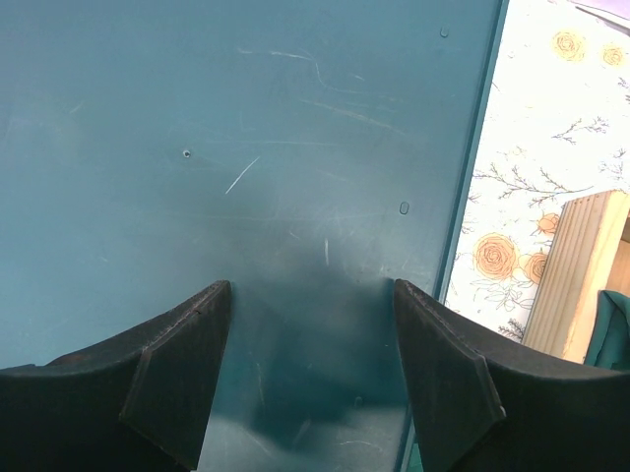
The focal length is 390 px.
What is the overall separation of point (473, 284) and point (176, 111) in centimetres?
26.3

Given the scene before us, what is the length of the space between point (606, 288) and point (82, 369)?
37.3 cm

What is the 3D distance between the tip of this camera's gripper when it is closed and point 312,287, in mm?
3

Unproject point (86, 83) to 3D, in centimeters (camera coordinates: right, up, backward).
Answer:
(-9.3, 6.4, -15.6)

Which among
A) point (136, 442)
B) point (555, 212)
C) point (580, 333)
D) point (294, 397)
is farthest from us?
point (555, 212)

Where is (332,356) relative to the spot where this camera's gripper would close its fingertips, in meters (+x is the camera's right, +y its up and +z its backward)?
(0.008, -0.026, -0.002)

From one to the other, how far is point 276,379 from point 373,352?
0.130ft

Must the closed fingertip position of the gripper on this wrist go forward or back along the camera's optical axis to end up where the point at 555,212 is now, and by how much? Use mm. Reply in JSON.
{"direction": "forward", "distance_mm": 176}

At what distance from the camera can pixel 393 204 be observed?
156mm

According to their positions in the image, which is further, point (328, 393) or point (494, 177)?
point (494, 177)

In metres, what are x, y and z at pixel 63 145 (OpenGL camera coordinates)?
(-0.102, 0.039, -0.154)

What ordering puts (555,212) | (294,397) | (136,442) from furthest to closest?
(555,212) > (294,397) > (136,442)

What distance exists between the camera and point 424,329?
108mm

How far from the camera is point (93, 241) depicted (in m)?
0.15

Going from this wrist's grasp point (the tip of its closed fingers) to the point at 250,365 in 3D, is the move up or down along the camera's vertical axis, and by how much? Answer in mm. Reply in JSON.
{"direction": "down", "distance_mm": 30}

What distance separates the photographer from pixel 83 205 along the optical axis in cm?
15.3

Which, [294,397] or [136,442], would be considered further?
[294,397]

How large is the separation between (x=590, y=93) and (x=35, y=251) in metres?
0.42

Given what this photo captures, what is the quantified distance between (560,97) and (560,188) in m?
0.08

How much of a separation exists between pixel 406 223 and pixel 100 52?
0.14 meters

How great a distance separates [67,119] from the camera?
15.5 cm

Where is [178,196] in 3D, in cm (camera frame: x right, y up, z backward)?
(-5.5, 1.8, -15.4)

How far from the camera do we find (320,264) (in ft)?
0.50

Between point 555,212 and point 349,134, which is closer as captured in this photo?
point 349,134

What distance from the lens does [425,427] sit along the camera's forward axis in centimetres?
10.8

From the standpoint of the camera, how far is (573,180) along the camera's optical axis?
329 millimetres

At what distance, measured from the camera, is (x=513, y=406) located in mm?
60
